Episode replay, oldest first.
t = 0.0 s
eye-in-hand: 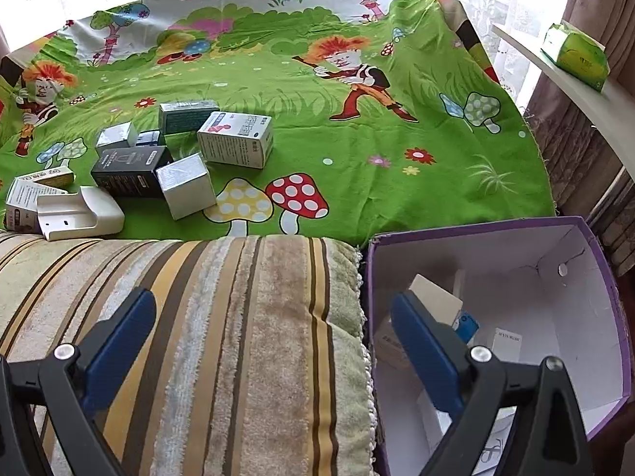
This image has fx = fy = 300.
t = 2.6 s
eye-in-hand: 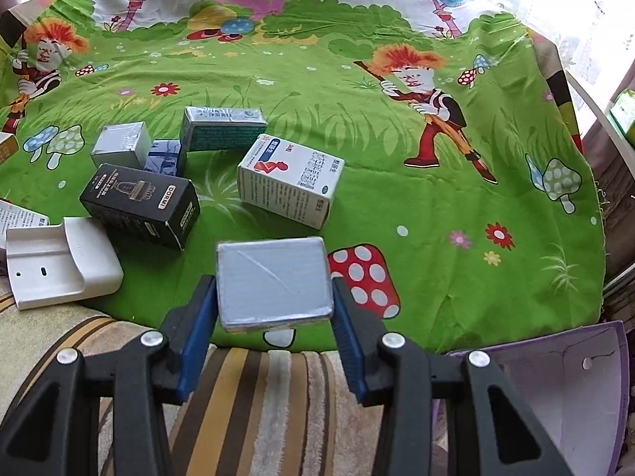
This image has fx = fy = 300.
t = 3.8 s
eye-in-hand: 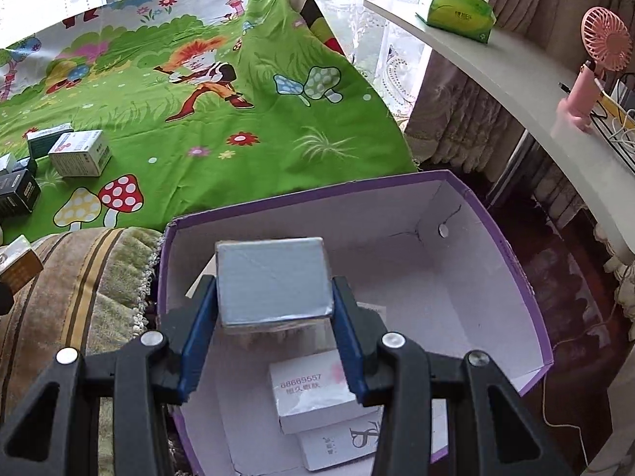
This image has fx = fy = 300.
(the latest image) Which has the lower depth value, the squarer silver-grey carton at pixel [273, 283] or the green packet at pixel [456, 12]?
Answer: the squarer silver-grey carton
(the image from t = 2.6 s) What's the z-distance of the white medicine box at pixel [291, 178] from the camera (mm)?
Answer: 199 mm
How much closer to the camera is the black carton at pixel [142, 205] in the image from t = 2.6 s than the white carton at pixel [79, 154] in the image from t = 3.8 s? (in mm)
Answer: 92 mm
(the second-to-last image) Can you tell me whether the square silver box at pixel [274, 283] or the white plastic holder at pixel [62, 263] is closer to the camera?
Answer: the square silver box
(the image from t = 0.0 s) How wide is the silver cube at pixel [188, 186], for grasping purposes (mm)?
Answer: 43 mm
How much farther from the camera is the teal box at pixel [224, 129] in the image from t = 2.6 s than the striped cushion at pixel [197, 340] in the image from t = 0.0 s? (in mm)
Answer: 111 mm
